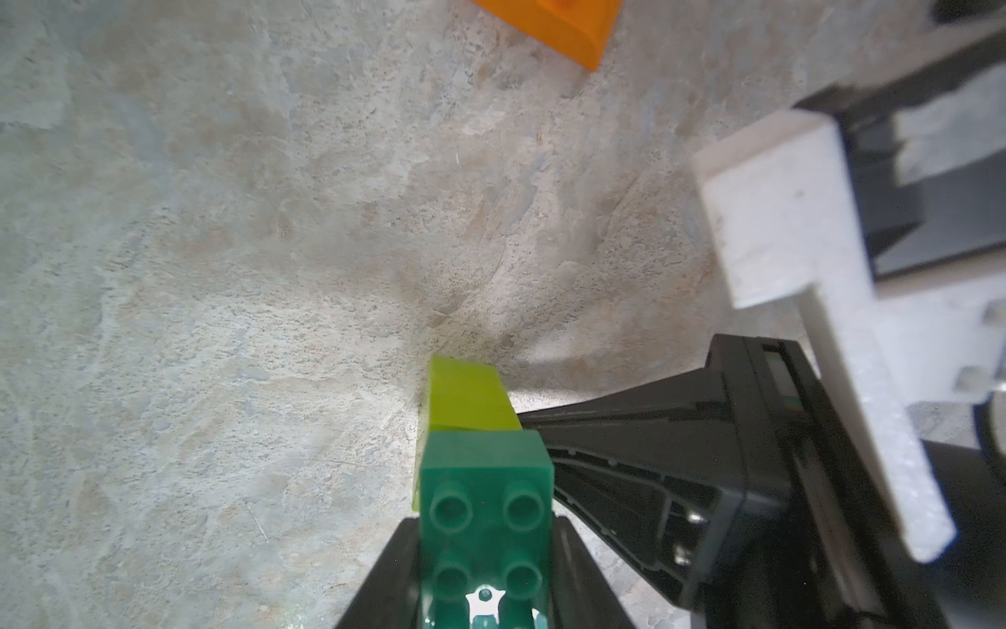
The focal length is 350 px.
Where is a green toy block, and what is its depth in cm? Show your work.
Location: (462, 549)
Edge pixels: (420, 516), (551, 521)
Span in pixels = √((551 − 420)² + (521 − 516)²) = 131 px
Actual span ≈ 2.9 cm
Distance from the camera = focal length × actual span ÷ span in pixels = 350 × 2.9 ÷ 131 = 7.7 cm
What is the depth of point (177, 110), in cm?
11.9
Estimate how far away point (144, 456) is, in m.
0.151
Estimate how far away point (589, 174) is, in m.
0.146
